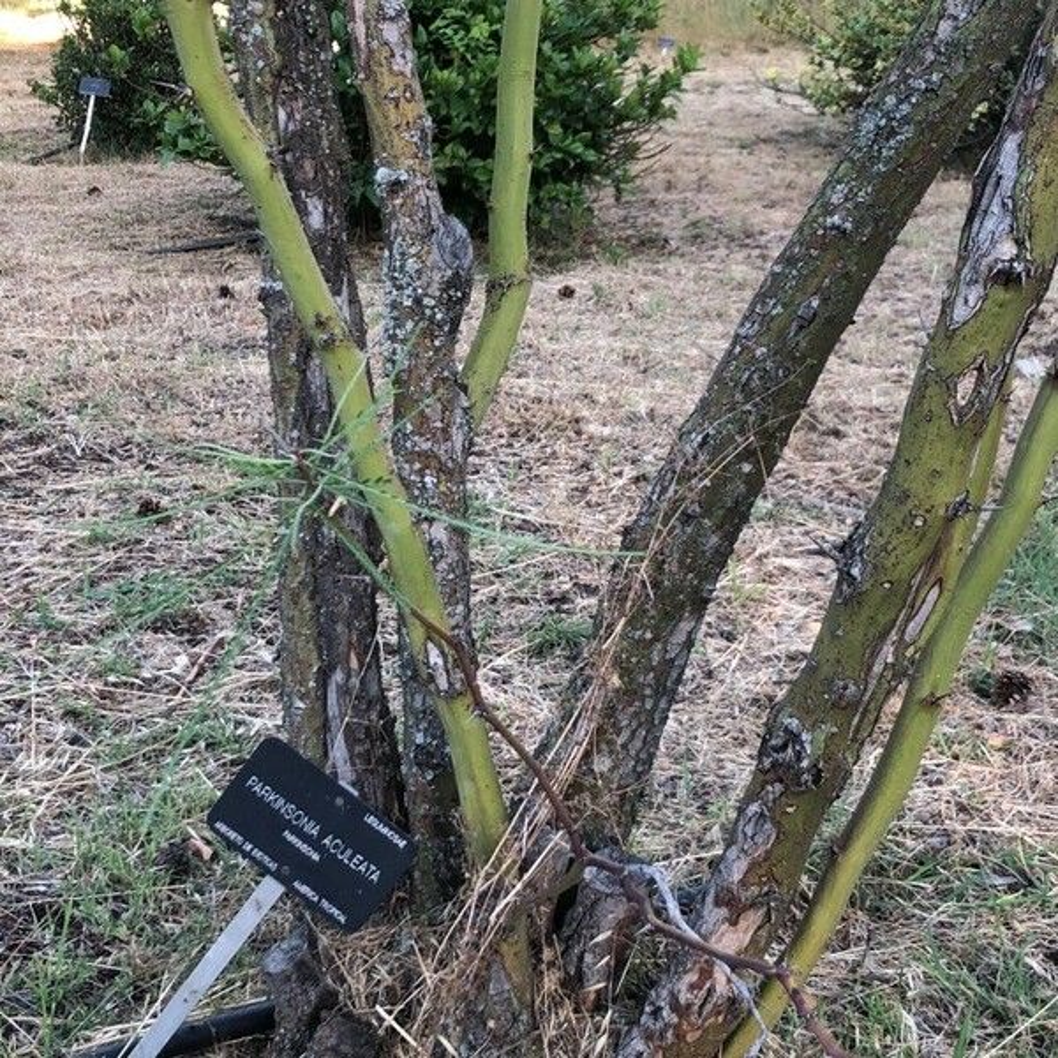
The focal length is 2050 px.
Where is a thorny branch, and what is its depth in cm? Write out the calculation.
Pixel: (602, 861)
Endpoints: (295, 459), (829, 1057)
Size in the image = √((829 - 295)² + (1057 - 459)²) = 802 px
True size ≈ 52.1 cm
Depth = focal length × true size / size in the image = 2050 × 52.1 / 802 = 133.2 cm
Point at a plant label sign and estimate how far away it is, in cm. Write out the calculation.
Pixel: (311, 834)
Endpoints: (235, 776), (388, 894)
Size in the image = √((388 - 235)² + (894 - 776)²) = 193 px
True size ≈ 13.5 cm
Depth = focal length × true size / size in the image = 2050 × 13.5 / 193 = 143.4 cm
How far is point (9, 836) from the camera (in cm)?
168.9
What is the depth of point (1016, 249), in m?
1.27
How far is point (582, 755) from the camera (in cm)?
147.2
